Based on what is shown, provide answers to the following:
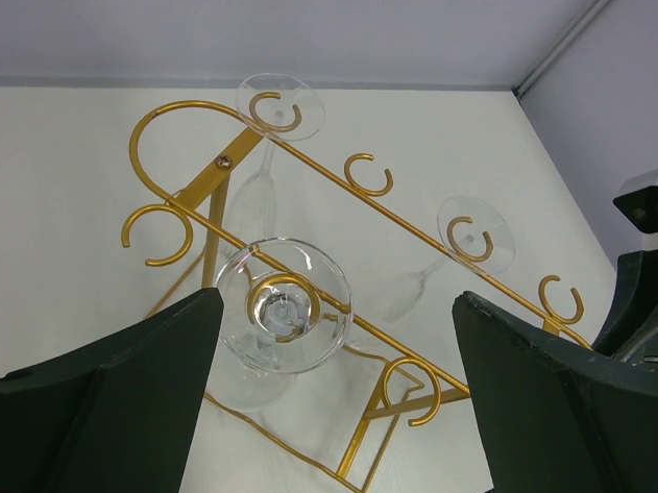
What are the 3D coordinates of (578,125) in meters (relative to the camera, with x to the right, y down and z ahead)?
(0.548, -0.266, 0.883)

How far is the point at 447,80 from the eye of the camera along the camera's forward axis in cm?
90.0

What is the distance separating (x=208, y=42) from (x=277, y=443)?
0.60 metres

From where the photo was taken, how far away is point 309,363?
0.20 meters

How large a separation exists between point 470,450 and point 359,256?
0.31m

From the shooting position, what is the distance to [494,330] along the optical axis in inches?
4.32

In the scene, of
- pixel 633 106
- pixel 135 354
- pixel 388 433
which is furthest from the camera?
pixel 633 106

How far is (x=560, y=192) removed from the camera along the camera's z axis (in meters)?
0.84

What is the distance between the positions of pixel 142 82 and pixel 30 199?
0.862 feet

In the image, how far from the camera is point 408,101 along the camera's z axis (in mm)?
829

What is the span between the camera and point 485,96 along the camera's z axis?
0.92m

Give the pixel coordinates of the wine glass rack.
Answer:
(223, 165)

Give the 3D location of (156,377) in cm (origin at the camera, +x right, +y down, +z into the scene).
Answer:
(-4.2, 3.2, 9.9)

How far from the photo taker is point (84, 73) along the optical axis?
635 mm

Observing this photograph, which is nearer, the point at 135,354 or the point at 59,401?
the point at 59,401

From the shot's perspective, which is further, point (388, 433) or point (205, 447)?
point (388, 433)

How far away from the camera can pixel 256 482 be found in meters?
0.46

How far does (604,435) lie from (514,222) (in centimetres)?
76.9
